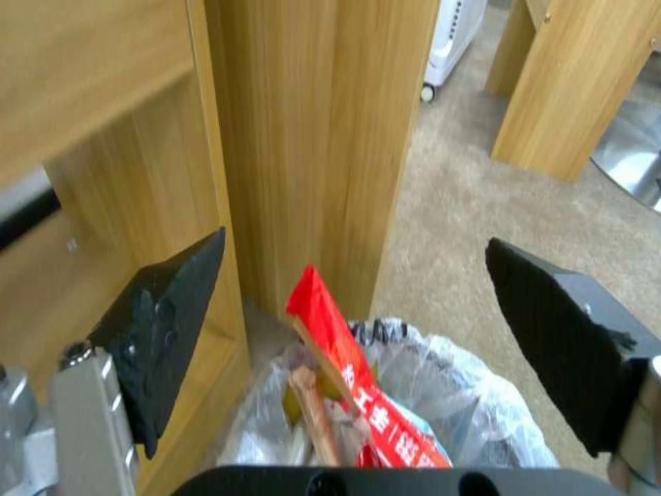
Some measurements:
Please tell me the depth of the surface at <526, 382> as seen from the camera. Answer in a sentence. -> In this image, the depth of the surface at <526, 382> is roughly 600 mm.
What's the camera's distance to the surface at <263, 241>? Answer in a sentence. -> The distance between the lens and the surface at <263, 241> is 560 mm.
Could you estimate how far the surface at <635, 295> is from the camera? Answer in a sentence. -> The picture puts the surface at <635, 295> at a depth of 715 mm.
